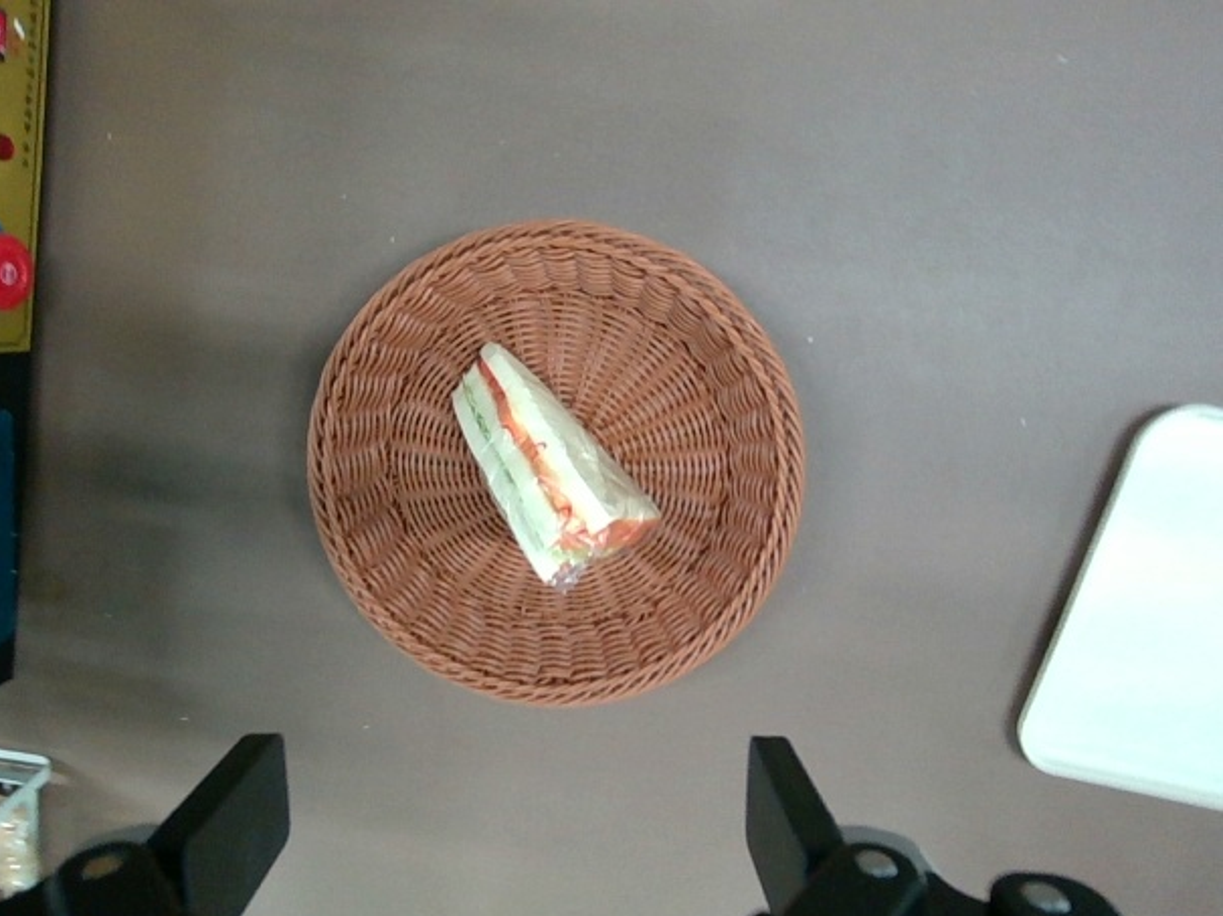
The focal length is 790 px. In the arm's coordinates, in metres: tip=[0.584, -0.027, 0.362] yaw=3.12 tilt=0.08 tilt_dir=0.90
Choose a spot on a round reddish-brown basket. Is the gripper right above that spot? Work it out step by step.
Round reddish-brown basket: at (708, 393)
Where the gripper would land: (576, 490)
Gap right in the image ≈ 0.078 m
Gap up in the image ≈ 0.039 m
Image right, in the arm's axes = (cos(yaw), sin(yaw)) = (cos(3.12), sin(3.12)) = (-1.000, 0.022)
Image up, in the arm's axes = (-sin(yaw), cos(yaw)) = (-0.022, -1.000)
Move = gap right × image right + gap up × image up = 0.078 × (-1.000, 0.022) + 0.039 × (-0.022, -1.000) = (-0.079, -0.037) m
New position = tip + move = (0.584, -0.027) + (-0.079, -0.037) = (0.505, -0.064) m
Length of the move = √((-0.079)² + (-0.037)²) = 0.087 m
Lined up (within 0.02 m)? 0.087 ≥ 0.02, so no
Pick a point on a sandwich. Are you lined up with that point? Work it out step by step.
Sandwich: at (546, 468)
Where the gripper would land: (576, 490)
Gap right in the image ≈ -0.016 m
Gap up in the image ≈ 0.010 m
Image right, in the arm's axes = (cos(yaw), sin(yaw)) = (cos(3.12), sin(3.12)) = (-1.000, 0.022)
Image up, in the arm's axes = (-sin(yaw), cos(yaw)) = (-0.022, -1.000)
Move = gap right × image right + gap up × image up = -0.016 × (-1.000, 0.022) + 0.010 × (-0.022, -1.000) = (0.016, -0.010) m
New position = tip + move = (0.584, -0.027) + (0.016, -0.010) = (0.600, -0.037) m
Length of the move = √(0.016² + (-0.010)²) = 0.019 m
Lined up (within 0.02 m)? 0.019 < 0.02, so yes
